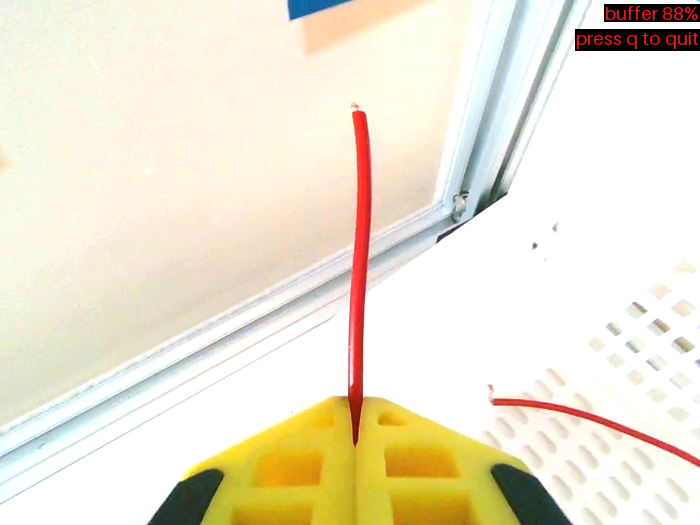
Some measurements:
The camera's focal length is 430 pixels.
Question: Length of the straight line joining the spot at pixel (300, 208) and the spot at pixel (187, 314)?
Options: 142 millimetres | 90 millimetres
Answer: 90 millimetres

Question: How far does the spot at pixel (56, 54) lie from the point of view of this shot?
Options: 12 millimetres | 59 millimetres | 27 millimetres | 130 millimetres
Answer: 130 millimetres

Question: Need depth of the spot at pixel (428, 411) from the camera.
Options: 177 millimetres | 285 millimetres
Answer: 177 millimetres

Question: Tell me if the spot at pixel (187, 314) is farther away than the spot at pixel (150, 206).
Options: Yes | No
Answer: Yes

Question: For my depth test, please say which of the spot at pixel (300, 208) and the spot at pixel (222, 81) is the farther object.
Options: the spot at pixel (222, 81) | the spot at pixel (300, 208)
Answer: the spot at pixel (300, 208)

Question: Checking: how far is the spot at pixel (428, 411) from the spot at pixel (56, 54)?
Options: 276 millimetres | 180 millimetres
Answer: 180 millimetres

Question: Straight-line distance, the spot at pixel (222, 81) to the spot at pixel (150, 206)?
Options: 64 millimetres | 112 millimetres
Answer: 64 millimetres

